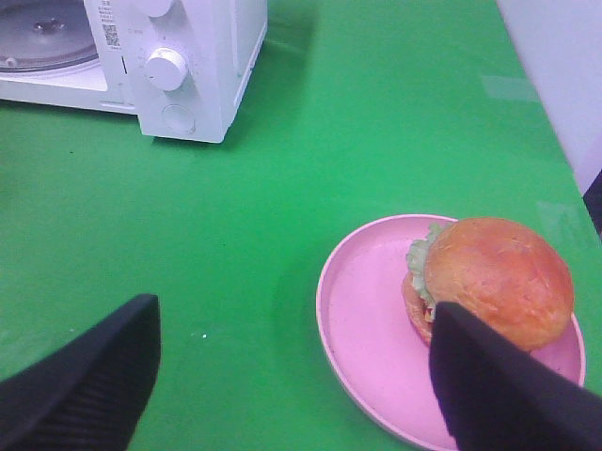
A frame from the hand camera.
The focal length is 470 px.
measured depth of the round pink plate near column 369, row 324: 0.38 m
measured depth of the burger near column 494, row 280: 0.31 m
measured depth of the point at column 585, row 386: 0.36 m
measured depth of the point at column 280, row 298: 0.40 m
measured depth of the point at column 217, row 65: 0.45 m
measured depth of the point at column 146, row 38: 0.43 m
